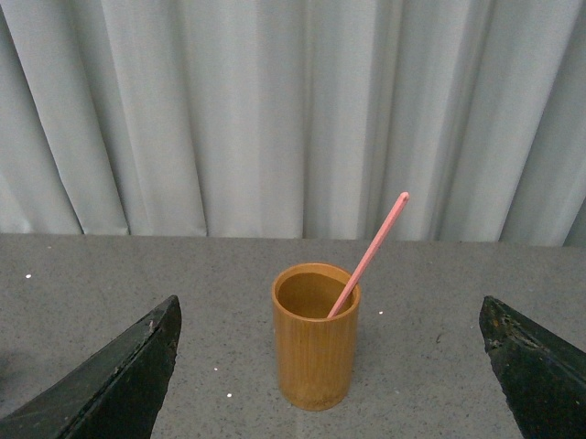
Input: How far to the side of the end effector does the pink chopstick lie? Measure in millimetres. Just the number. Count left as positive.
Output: -79
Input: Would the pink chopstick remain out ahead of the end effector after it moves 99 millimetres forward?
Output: Yes.
